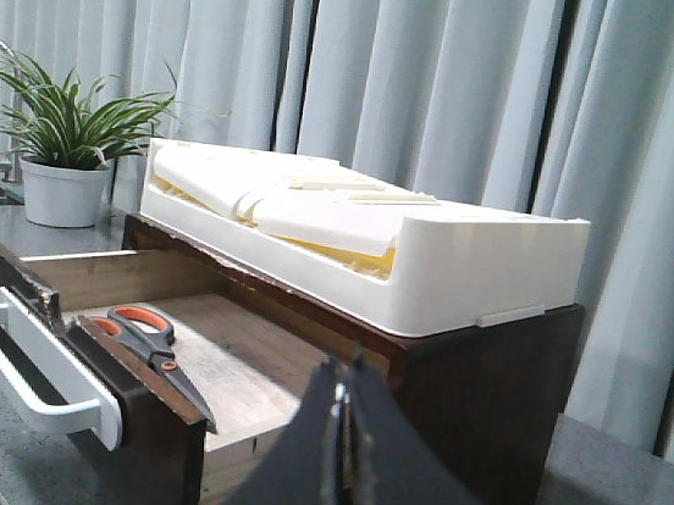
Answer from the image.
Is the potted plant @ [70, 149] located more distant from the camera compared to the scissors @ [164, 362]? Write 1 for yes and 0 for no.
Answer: 1
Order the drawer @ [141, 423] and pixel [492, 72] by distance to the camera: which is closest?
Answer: The drawer @ [141, 423]
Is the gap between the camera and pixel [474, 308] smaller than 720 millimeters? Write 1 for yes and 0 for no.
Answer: 1
